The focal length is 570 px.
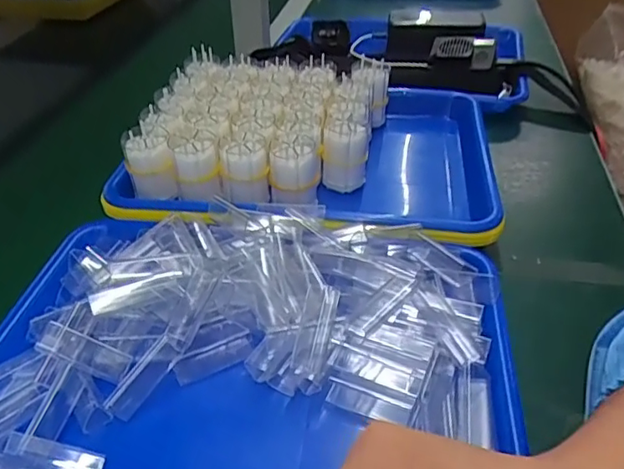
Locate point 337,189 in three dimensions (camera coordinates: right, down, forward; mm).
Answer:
(23, -41, 518)

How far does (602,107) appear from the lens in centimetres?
177.0

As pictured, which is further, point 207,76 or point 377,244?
point 207,76

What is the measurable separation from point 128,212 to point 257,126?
130 mm

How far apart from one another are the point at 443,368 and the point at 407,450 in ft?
0.52

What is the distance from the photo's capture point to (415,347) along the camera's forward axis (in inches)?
14.13

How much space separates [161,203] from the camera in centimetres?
46.1

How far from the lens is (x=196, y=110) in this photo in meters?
0.51

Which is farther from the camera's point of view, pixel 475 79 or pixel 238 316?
pixel 475 79

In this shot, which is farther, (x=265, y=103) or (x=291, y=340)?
(x=265, y=103)

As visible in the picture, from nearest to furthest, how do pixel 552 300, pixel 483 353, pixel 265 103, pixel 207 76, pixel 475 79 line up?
pixel 483 353 → pixel 552 300 → pixel 265 103 → pixel 207 76 → pixel 475 79

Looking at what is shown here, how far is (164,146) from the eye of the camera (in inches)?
18.28

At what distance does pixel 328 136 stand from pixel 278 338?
20.0 centimetres

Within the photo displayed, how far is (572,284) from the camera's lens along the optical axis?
17.58 inches

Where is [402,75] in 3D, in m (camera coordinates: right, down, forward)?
(0.119, -0.209, 0.748)

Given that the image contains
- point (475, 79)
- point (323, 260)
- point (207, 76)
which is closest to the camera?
point (323, 260)

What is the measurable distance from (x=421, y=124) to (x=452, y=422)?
37.2 cm

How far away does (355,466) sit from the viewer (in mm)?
197

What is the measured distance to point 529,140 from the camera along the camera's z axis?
2.091 feet

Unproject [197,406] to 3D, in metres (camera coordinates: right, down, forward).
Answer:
(-0.072, 0.108, 0.359)

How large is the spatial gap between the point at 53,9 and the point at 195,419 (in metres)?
0.94

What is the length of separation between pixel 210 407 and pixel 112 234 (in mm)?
177

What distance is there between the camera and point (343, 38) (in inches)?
34.06
